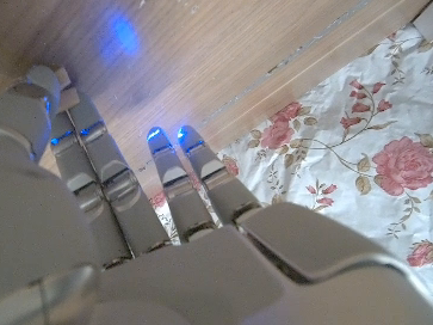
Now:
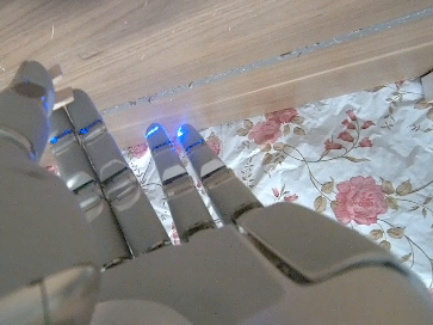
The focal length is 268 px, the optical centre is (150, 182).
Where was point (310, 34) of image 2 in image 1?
[291, 44]
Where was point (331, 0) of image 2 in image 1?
[302, 12]
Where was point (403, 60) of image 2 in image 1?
[390, 17]
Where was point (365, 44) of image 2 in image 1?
[347, 25]
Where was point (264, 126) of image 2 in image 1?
[272, 129]
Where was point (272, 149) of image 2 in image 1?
[290, 149]
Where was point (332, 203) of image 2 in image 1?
[375, 179]
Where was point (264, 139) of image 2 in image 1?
[277, 142]
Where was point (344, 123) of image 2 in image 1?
[352, 95]
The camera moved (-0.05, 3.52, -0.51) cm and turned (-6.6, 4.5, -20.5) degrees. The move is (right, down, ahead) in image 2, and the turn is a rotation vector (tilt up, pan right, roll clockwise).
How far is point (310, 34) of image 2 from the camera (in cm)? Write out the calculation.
In image 1: (291, 44)
Lens distortion: small, but non-square pixels can throw off triangulation
Depth by eye: about 27.0 cm
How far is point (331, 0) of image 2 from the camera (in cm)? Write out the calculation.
In image 1: (302, 12)
Lens distortion: small, but non-square pixels can throw off triangulation
Depth by eye: about 22.1 cm
